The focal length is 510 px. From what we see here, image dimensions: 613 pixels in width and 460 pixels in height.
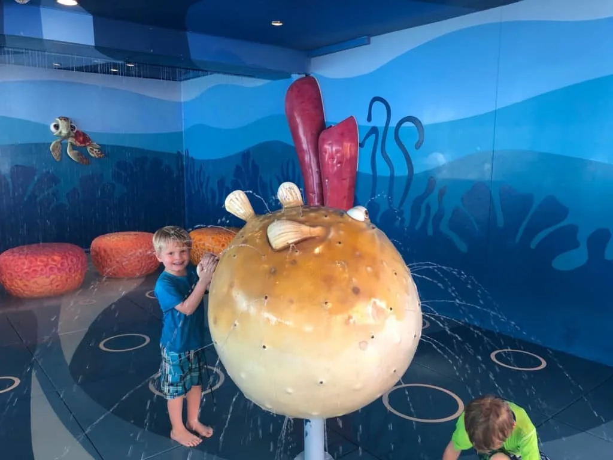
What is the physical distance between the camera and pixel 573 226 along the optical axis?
11.0 feet

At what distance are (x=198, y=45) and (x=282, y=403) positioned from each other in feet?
11.3

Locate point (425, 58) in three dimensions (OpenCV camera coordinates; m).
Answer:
(0.94, -1.36, 4.03)

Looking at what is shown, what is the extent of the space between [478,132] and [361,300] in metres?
3.03

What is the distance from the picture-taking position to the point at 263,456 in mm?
2225

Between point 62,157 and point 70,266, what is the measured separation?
7.02ft

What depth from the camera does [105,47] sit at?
11.8 ft

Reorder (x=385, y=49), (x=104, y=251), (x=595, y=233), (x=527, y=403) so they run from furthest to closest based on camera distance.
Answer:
(x=104, y=251), (x=385, y=49), (x=595, y=233), (x=527, y=403)

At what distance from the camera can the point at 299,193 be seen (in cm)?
147

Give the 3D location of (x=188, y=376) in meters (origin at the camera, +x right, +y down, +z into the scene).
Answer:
(-0.53, 0.66, 2.27)

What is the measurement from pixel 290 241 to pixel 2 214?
5.98m

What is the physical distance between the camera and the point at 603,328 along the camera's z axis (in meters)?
3.27

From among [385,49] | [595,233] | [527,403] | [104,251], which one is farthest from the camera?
[104,251]

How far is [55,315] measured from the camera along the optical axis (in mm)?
4199

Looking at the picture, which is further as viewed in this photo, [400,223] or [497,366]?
[400,223]

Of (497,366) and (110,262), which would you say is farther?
(110,262)

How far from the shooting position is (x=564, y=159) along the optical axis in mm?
3324

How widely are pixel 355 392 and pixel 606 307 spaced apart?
2776mm

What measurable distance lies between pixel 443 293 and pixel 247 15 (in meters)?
2.64

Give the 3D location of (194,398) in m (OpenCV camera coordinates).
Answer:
(-0.53, 0.80, 2.40)

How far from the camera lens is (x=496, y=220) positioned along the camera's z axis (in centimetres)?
375

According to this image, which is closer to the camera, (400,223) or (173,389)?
(173,389)

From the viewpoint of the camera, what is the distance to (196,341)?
223cm
